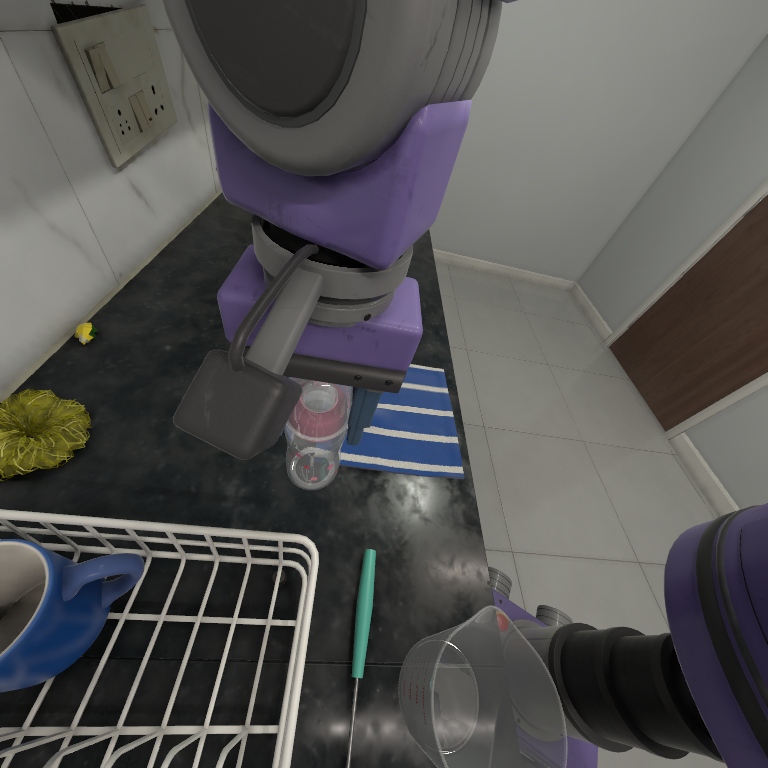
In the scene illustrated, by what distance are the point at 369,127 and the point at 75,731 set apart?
0.407 metres

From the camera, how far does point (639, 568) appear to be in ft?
4.359

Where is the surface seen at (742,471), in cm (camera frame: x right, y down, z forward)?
(179.7, 43.8, 154.9)

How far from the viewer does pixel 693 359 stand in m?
1.845

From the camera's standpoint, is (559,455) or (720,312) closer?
(559,455)

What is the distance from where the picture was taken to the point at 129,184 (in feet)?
1.719

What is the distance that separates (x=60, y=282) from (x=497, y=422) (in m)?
1.691

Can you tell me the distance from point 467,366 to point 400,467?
160.6 centimetres

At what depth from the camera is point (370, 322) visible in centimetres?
14.5

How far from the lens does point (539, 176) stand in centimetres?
227.8

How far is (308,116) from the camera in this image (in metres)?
0.075

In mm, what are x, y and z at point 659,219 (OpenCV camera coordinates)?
(1957, -1168, 2195)

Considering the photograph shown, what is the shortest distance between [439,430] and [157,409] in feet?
1.306

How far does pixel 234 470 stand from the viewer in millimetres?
383

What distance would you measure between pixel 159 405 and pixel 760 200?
280.1cm

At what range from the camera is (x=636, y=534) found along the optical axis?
143.2 centimetres

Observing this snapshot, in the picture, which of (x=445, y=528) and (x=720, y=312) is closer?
(x=445, y=528)

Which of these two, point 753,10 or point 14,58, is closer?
point 14,58

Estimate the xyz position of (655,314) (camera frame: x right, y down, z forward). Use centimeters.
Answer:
(185.9, -47.6, 211.7)

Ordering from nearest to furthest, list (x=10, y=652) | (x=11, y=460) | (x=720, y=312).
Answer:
(x=10, y=652), (x=11, y=460), (x=720, y=312)

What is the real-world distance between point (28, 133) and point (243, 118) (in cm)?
51.8

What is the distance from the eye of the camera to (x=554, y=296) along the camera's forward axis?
2836 mm

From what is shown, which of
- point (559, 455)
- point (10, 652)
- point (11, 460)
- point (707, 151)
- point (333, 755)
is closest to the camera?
point (10, 652)
